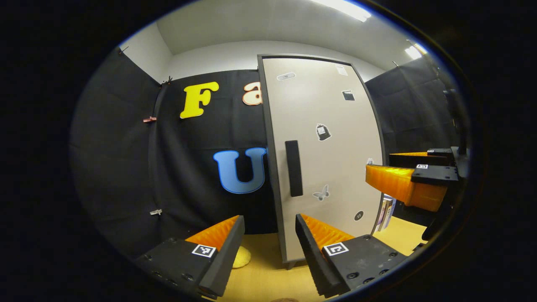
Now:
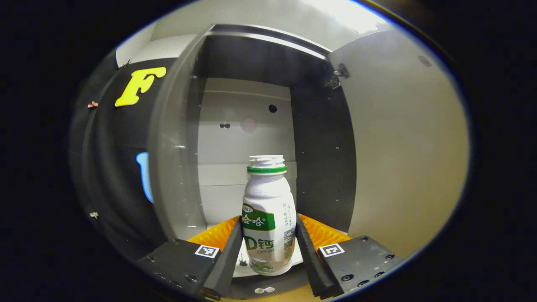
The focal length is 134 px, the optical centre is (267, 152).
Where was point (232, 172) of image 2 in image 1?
hidden
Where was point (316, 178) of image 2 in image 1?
hidden
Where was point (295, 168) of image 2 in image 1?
hidden
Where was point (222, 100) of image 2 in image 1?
hidden
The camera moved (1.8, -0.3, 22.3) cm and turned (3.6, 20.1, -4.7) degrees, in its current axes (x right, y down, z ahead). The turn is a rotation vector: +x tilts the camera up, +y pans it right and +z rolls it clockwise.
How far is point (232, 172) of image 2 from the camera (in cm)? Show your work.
Same point in image 1: hidden, so can't triangulate
Depth ≈ 44.2 cm
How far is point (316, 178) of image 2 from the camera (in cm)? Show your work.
Same point in image 1: hidden, so can't triangulate
Depth ≈ 41.8 cm
